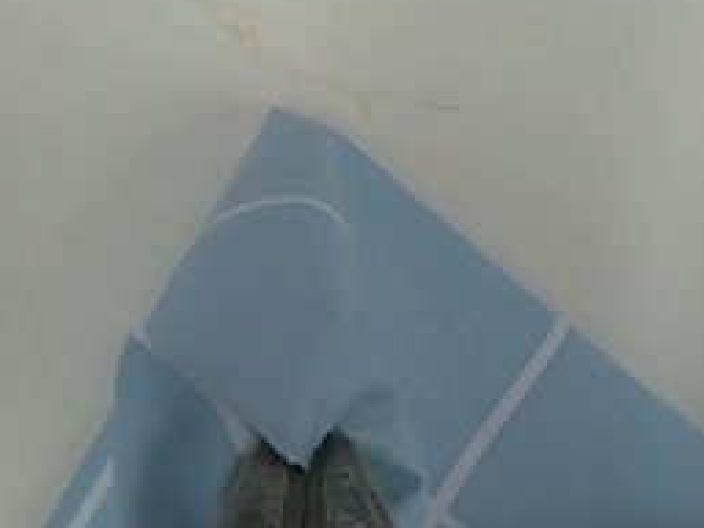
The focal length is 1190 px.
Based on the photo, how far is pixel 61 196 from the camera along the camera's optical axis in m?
0.235

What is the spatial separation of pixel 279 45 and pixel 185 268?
0.052m

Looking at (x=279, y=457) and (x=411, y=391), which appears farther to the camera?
(x=411, y=391)

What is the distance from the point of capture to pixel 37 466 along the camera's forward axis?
0.226 m

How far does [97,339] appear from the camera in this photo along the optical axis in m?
0.232

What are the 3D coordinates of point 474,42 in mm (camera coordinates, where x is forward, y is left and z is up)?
(260, -26, 48)

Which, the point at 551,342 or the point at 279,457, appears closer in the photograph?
the point at 279,457

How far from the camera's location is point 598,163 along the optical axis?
0.262 m

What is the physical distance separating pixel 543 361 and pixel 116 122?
99 millimetres

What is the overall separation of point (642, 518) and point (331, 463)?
0.131 meters

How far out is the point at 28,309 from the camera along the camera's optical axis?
230mm

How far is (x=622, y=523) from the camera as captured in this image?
9.49 inches

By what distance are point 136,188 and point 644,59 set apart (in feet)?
0.381

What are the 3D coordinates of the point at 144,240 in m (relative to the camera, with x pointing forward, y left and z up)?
(0.238, 0.042, 0.004)

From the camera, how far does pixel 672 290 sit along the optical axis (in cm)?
26.0

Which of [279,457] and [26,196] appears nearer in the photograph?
[279,457]

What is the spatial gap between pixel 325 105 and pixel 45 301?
70mm

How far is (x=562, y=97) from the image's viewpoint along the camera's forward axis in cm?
26.2

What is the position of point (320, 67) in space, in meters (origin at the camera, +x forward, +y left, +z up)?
(0.251, 0.007, 0.041)

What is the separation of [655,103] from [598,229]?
0.032 metres

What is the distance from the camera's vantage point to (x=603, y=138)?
0.263 m
